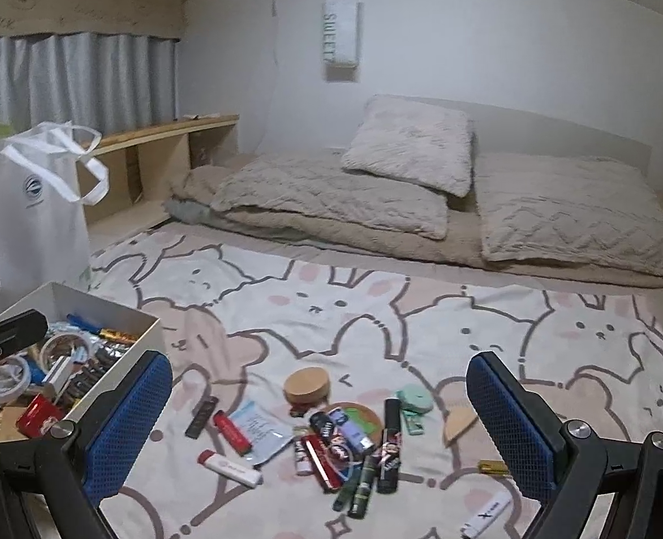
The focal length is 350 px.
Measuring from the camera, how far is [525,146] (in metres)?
1.078

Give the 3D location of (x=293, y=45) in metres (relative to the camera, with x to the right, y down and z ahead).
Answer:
(-0.142, -0.859, 1.138)

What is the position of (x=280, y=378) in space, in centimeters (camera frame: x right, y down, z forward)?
(-7.8, 17.0, 52.1)

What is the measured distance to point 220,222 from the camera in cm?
99.2

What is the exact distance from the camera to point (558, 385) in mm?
468

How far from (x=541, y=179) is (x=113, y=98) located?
1486mm

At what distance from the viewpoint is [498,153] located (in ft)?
3.409

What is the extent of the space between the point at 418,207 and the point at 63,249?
86.7cm

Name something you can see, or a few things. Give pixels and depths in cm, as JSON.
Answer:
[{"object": "folded duvet", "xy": [431, 205], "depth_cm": 94.0}, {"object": "black stick", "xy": [202, 417], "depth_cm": 43.2}, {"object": "white lighter", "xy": [231, 468], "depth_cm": 35.8}, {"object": "round wooden lid", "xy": [307, 387], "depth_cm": 47.2}, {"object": "pale packet", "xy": [262, 431], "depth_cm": 41.3}, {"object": "cork coaster", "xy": [371, 419], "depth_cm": 44.1}]

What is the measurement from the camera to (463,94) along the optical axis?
1.066 metres

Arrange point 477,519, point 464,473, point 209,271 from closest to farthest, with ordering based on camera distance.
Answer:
point 477,519 → point 464,473 → point 209,271

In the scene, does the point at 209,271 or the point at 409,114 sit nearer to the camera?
the point at 209,271

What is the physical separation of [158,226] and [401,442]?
3.081 feet

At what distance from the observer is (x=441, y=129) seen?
983 millimetres

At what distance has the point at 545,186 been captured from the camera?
86.1cm

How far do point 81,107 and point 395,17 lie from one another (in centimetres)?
114.6

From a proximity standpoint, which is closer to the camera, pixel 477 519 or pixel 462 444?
pixel 477 519

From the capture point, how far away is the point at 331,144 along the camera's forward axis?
1286 millimetres
